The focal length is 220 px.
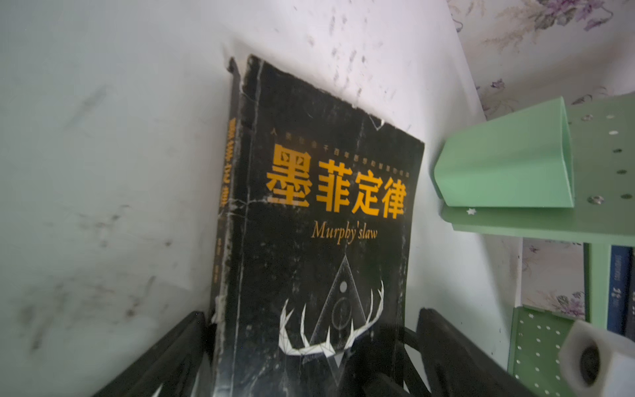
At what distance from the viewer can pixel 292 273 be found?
11.0 centimetres

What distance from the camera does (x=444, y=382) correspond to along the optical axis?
81 mm

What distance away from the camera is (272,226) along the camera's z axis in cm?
10.4

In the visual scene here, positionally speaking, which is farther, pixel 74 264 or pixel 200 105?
pixel 200 105

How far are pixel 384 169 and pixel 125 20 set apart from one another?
0.480 ft

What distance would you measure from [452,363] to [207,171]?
117mm

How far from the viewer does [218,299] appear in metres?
0.090

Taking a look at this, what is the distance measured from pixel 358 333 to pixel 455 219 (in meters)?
0.186

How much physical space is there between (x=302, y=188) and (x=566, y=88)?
1.828 feet

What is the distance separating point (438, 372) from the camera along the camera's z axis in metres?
0.083

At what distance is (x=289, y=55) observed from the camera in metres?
0.134

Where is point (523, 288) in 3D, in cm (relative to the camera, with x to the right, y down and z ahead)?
(67.2, 27.6, 71.1)

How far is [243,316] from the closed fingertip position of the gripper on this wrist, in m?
0.029

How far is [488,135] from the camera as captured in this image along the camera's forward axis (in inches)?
8.98

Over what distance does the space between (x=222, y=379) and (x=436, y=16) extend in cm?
39.6

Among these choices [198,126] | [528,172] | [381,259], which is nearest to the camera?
[198,126]

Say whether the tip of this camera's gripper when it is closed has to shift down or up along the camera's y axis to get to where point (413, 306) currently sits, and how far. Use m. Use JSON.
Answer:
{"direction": "down", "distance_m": 0.052}

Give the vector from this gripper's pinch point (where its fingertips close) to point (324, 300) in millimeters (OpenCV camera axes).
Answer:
(7, 3, 29)

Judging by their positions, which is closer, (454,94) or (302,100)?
(302,100)

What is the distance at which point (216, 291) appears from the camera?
9.3 centimetres

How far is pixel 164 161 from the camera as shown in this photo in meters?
0.091

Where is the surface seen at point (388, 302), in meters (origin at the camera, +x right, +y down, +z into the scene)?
(0.054, 0.071, 0.159)

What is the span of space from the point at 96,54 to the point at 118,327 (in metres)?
0.092

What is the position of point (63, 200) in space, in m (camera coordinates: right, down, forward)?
(-0.081, 0.001, 0.072)

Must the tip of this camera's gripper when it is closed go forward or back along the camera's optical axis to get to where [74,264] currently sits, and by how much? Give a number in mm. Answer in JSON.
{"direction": "back", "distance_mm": 20}

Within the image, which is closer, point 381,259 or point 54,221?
point 54,221

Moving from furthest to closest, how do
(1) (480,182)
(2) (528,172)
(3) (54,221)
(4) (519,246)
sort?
(4) (519,246) → (1) (480,182) → (2) (528,172) → (3) (54,221)
